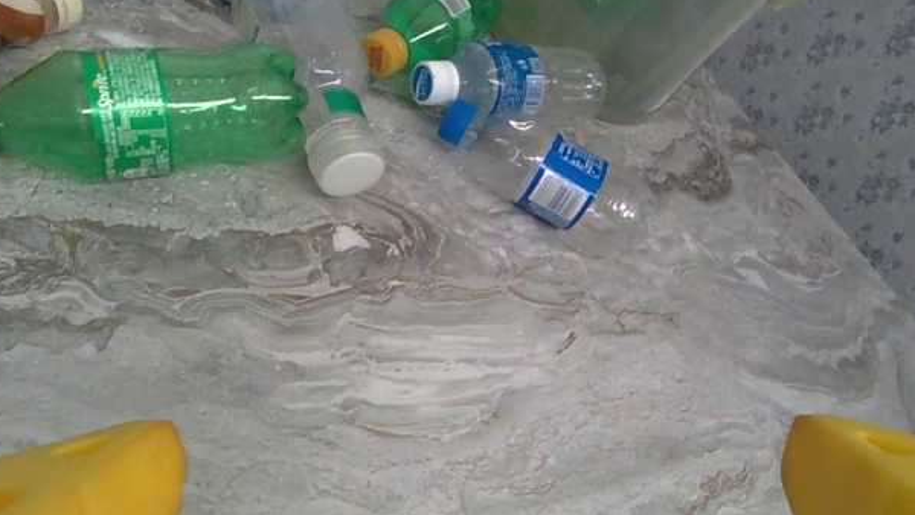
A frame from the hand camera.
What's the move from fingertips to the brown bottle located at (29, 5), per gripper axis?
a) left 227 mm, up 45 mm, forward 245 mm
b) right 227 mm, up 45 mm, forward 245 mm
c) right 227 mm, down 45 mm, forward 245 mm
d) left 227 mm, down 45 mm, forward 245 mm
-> a)
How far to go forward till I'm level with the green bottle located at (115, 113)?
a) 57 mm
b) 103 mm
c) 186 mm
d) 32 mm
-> c)
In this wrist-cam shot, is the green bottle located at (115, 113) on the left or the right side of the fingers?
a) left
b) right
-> a)
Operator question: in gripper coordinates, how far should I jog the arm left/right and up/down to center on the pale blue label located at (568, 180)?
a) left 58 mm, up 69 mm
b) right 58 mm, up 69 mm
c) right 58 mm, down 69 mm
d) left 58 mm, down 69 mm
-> c)
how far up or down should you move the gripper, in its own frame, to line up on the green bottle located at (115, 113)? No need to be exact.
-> Up 5 mm
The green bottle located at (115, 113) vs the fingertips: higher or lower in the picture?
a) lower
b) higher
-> b)
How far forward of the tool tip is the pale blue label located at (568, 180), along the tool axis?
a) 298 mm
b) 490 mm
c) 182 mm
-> a)
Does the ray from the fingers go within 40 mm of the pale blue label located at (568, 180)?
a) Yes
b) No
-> b)
